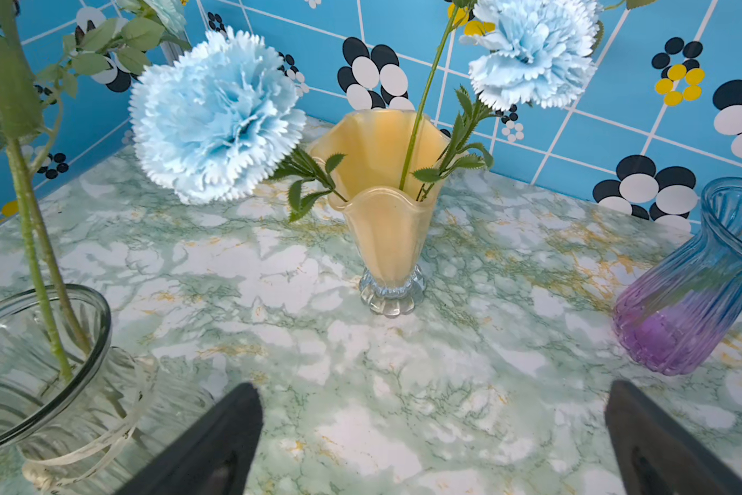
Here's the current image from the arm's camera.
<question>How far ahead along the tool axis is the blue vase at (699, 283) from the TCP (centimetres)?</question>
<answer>about 23.4cm</answer>
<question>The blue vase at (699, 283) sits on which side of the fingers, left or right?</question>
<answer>right</answer>
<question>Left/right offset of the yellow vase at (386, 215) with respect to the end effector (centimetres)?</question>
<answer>left: 3.6cm</answer>
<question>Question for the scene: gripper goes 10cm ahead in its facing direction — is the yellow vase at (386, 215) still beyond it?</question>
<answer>yes</answer>
